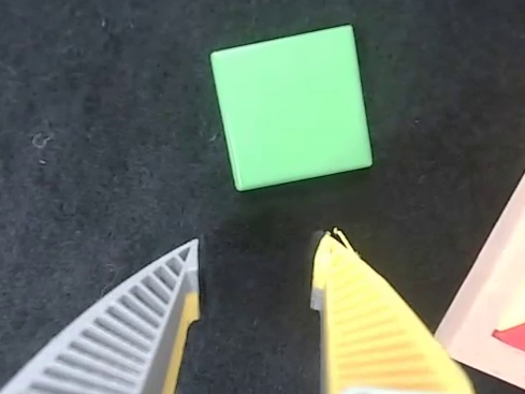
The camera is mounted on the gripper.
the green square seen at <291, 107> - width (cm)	3.5
